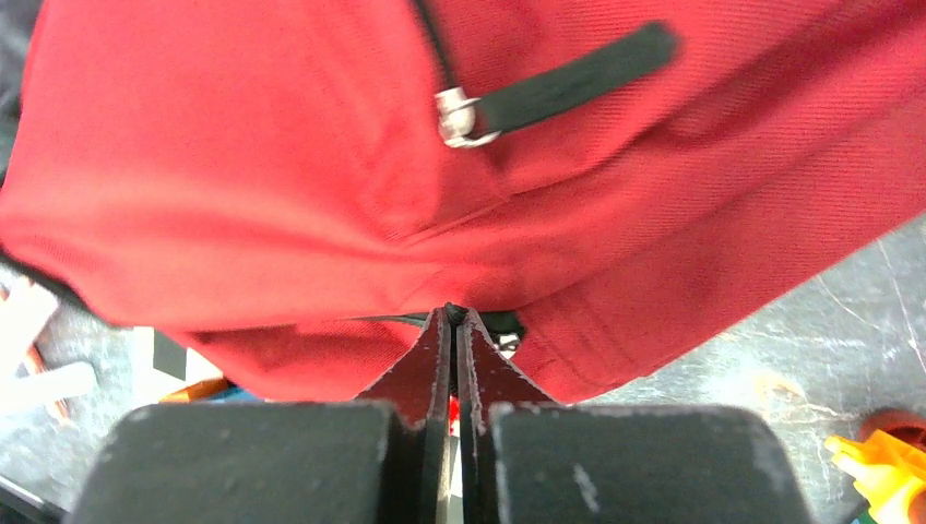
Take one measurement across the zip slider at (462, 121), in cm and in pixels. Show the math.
Real size ≈ 1.9 cm
Opposite edges: (442, 91), (478, 145)
Size in pixels = √((478 - 442)² + (145 - 91)²) = 65 px
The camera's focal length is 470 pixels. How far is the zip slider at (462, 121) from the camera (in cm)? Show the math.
Distance from the camera = focal length × real size / size in pixels = 470 × 1.9 / 65 = 13.7 cm
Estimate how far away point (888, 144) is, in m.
0.143
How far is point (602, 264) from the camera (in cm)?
16.6
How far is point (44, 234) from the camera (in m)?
0.209
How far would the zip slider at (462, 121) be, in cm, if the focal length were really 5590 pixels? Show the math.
Distance from the camera = focal length × real size / size in pixels = 5590 × 1.9 / 65 = 163.4 cm
